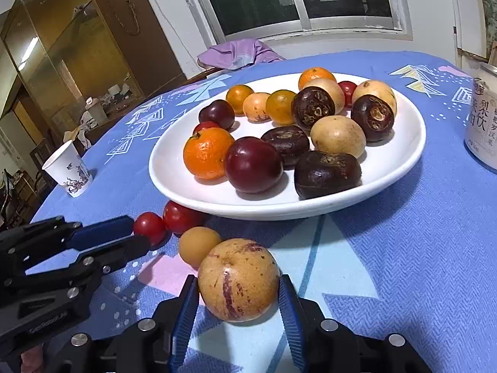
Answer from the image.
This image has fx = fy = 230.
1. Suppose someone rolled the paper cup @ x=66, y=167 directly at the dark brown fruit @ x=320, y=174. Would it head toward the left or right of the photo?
right
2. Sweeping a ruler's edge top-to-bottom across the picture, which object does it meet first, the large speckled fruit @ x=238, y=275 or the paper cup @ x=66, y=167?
the paper cup
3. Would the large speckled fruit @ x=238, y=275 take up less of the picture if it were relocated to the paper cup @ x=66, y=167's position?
yes
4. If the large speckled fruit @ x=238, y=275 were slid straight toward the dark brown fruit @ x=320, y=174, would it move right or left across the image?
right
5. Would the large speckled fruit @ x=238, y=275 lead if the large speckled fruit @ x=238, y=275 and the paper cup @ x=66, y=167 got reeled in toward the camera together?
yes
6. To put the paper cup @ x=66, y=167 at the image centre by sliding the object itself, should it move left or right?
right
